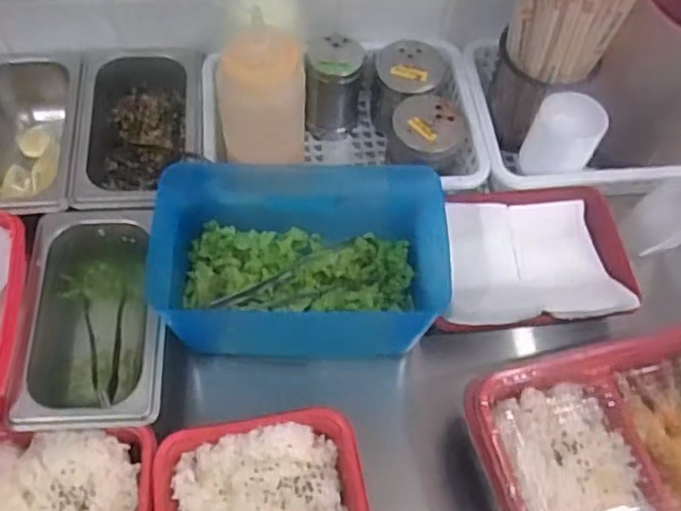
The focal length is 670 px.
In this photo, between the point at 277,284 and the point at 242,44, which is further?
the point at 277,284

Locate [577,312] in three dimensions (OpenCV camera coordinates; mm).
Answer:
(191, 46, 548)

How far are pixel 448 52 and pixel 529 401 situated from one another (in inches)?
13.35

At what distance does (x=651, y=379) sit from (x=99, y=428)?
1.266 ft

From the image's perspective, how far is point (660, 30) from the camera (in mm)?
546

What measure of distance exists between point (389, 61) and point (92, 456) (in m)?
0.411

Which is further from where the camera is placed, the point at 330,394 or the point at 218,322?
the point at 330,394

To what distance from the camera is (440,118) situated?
58.3 cm

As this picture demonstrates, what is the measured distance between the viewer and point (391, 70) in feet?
1.980

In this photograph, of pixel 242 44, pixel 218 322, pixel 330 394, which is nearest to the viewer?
pixel 242 44

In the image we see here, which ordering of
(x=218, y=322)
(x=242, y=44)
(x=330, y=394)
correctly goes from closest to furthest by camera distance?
(x=242, y=44) → (x=218, y=322) → (x=330, y=394)

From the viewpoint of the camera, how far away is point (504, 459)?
43.9cm

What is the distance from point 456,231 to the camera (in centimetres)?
58.1

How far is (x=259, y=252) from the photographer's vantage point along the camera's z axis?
0.558 metres

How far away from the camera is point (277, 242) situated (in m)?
0.561

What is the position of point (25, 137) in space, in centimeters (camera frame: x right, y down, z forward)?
(-29.5, -11.0, 61.6)

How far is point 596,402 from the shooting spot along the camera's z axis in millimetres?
464

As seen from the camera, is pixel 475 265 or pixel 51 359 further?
pixel 475 265

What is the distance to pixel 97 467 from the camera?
1.495ft

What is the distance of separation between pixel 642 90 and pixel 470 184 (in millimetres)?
168

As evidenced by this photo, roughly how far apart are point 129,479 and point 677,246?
49.6cm

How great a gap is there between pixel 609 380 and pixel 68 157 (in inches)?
18.01

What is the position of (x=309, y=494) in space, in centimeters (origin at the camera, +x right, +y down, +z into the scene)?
(-2.1, 16.1, 45.1)
